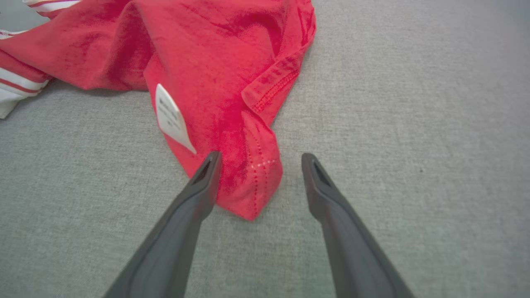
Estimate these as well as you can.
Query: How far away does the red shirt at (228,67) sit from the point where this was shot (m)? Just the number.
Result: 0.134
